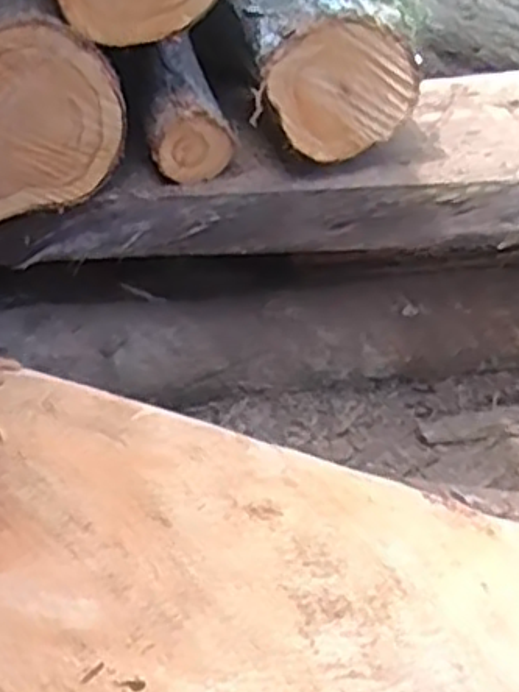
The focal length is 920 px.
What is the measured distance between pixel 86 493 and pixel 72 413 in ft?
0.244

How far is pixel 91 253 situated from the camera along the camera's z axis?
122.2 centimetres

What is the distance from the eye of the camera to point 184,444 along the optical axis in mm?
795

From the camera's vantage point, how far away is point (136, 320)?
140.2cm

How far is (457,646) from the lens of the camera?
702mm

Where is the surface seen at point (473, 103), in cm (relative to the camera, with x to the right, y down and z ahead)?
(29.4, -33.5, 127.0)

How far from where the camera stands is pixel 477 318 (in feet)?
4.670

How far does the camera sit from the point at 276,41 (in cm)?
106.5

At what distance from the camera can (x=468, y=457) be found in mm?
1338

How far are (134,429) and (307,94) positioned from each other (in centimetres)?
48.0

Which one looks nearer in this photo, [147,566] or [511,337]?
[147,566]

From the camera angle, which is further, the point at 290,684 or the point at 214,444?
the point at 214,444

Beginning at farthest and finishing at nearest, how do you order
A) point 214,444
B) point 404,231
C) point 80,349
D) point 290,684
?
point 80,349 → point 404,231 → point 214,444 → point 290,684

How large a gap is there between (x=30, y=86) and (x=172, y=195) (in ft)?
0.734

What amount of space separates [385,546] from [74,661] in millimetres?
262

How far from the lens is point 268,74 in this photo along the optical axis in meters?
1.046

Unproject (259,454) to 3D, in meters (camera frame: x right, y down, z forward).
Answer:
(-0.001, 0.090, 0.781)

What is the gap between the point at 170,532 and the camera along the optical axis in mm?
765

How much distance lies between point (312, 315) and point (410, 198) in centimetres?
33.1

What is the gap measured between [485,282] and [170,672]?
2.900 feet

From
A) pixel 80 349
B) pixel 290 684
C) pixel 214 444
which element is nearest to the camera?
pixel 290 684

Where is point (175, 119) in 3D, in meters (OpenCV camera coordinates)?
(-0.105, -0.283, 1.128)

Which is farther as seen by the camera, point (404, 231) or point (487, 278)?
point (487, 278)
